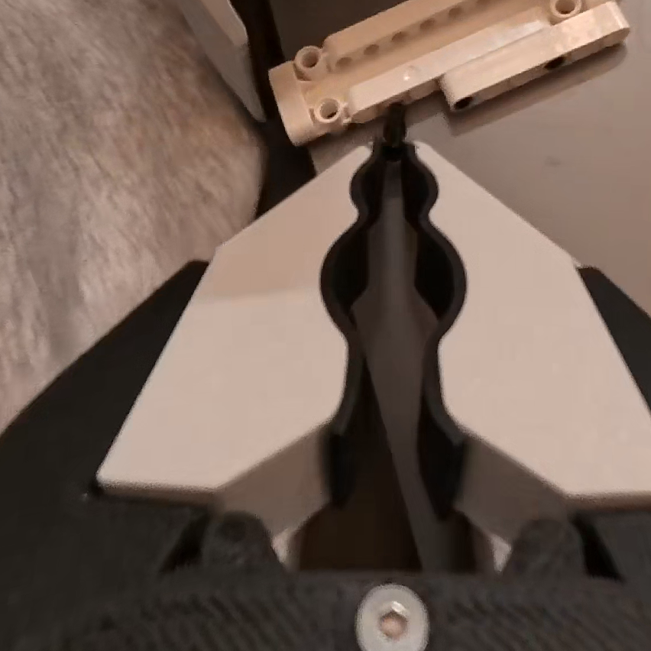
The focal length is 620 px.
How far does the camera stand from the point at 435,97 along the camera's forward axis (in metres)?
0.148

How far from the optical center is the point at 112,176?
6.26 inches

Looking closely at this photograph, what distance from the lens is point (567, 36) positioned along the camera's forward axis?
5.19 inches

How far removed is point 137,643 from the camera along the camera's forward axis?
0.057m

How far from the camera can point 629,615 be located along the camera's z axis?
54 millimetres

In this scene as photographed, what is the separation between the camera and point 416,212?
0.408 ft

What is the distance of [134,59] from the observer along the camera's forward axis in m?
0.164

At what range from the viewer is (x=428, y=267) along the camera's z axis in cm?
10.5

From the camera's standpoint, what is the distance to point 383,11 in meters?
0.148
